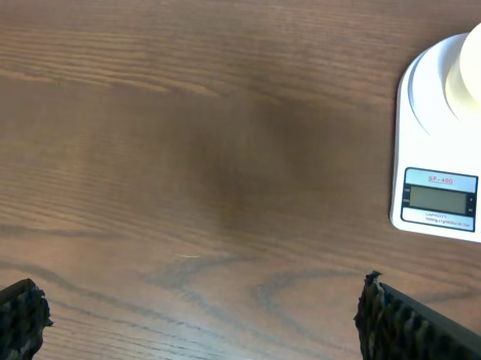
The sideways correction needed to align the end effector with the display is 225 mm right.
From where the picture was taken, the scale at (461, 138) is about 328 mm away.
With the gripper as reference, the scale sits to the right.
Along the tool axis, the display sits beyond the tool tip by 215 mm.
